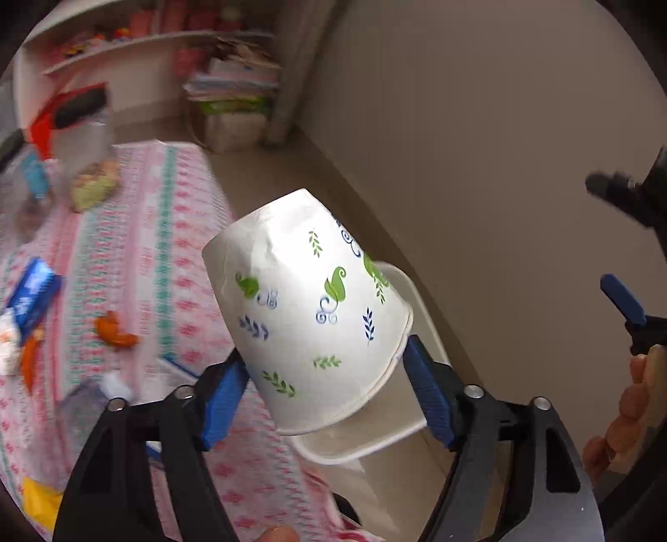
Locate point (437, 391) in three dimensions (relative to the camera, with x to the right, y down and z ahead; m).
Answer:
(0.037, 0.039, 0.076)

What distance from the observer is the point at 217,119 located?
0.705m

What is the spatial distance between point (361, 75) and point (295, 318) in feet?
2.652

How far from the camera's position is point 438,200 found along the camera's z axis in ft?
1.769

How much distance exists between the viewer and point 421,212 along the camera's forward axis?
588mm

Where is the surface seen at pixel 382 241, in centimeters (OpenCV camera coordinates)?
(15.4, -9.8, 71.5)

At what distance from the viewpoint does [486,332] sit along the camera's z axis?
49.7 cm

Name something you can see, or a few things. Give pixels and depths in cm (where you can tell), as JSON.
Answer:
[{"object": "blue wrapper", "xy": [36, 298]}, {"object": "patterned tablecloth", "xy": [175, 267], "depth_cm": 26.2}, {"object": "white bin", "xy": [400, 421]}, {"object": "orange scrap", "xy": [115, 332], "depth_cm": 18.2}, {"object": "paper cup", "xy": [309, 313], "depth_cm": 9.1}]

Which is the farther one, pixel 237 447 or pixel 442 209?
pixel 442 209

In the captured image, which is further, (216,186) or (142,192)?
(216,186)

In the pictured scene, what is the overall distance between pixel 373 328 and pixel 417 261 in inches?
22.76

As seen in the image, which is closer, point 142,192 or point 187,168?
point 142,192

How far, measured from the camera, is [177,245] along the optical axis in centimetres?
27.7

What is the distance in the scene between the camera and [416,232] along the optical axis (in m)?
0.614

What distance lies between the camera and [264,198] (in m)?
0.750

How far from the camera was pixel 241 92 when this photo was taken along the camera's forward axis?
66.5 centimetres

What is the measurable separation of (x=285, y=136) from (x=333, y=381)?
99.5cm

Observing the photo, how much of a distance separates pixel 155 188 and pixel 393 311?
1.241 feet
